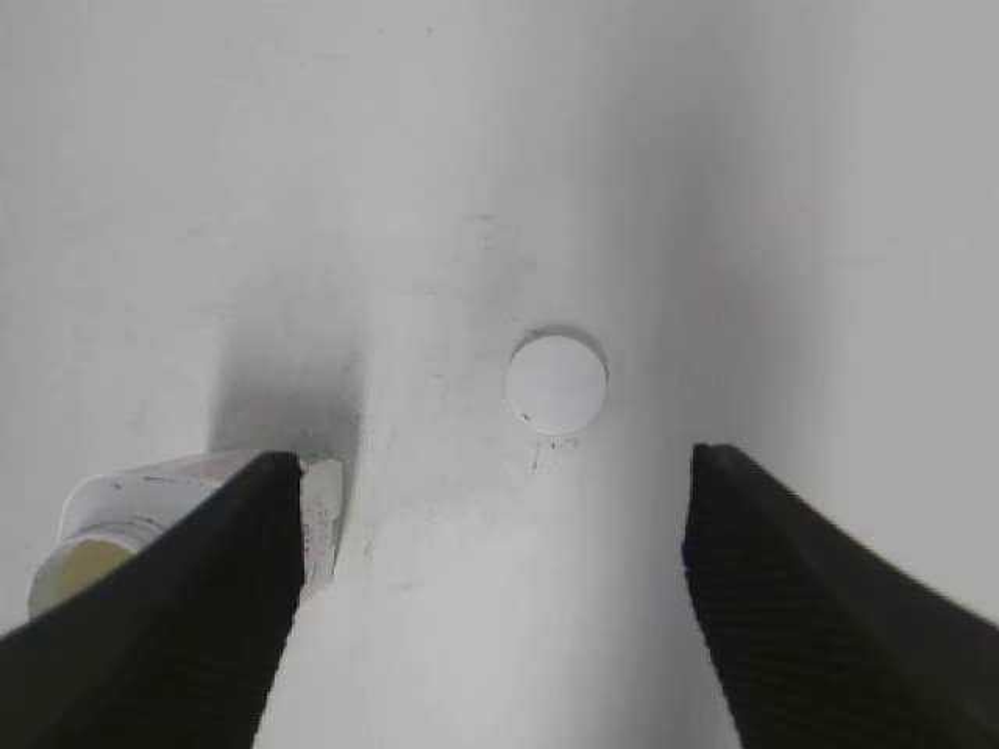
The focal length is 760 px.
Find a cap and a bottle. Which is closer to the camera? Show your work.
Cap: pixel (558, 383), depth ≈ 29.7 cm
Bottle: pixel (117, 523), depth ≈ 20.3 cm
Depths: 20.3 < 29.7
Answer: bottle
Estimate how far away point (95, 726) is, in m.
0.06
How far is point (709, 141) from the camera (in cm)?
29.3
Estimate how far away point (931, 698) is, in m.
0.06
